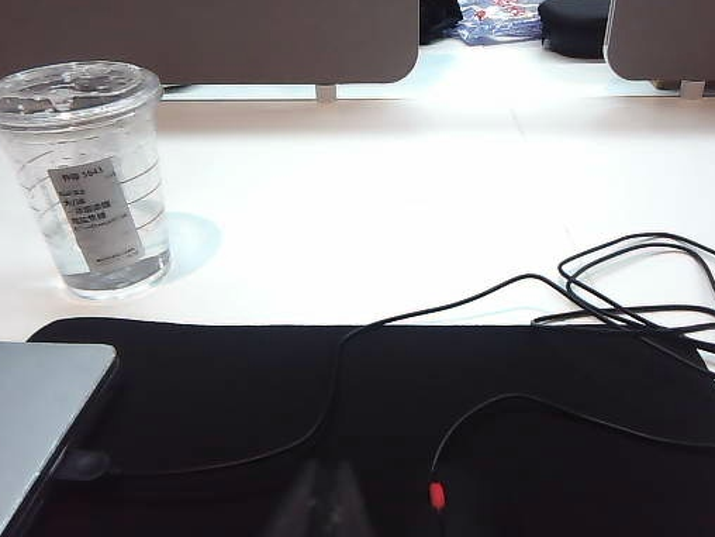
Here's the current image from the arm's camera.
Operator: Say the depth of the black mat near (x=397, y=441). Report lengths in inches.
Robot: 11.4 in
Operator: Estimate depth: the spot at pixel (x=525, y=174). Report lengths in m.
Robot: 0.535 m
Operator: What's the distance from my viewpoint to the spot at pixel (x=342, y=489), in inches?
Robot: 10.6 in
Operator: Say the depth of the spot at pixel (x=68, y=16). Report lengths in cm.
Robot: 65.8 cm
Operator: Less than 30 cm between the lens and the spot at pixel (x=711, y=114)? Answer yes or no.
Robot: No
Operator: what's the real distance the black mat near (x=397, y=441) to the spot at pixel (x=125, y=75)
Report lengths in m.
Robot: 0.255 m
